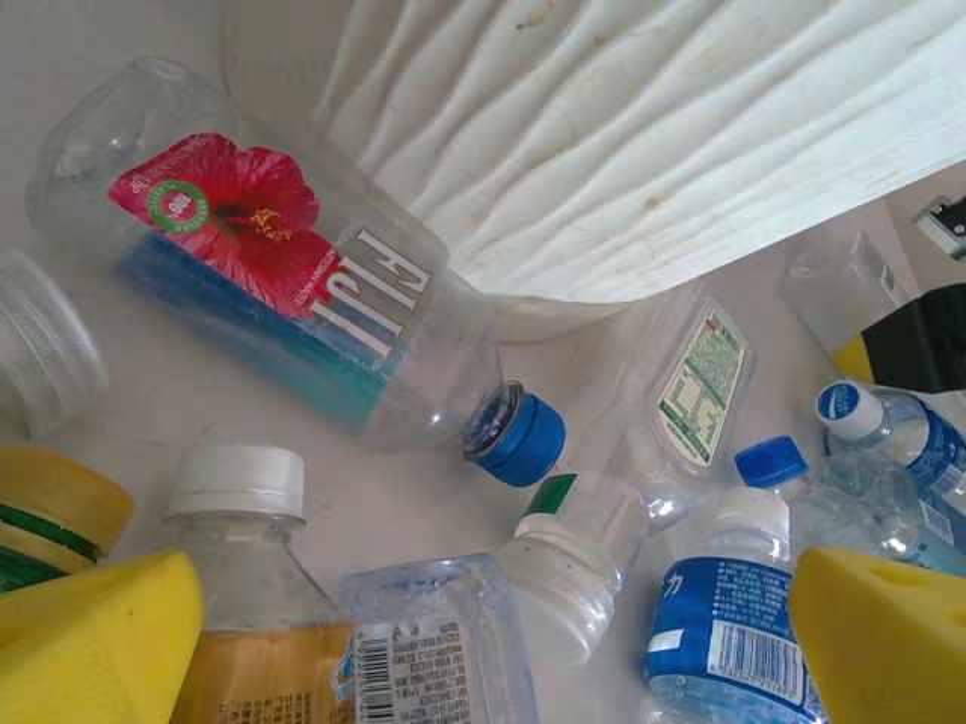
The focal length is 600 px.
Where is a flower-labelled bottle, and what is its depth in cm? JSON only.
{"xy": [159, 180], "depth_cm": 13.8}
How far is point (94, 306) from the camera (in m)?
0.167
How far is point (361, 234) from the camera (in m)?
0.167
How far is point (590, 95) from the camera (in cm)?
13.3
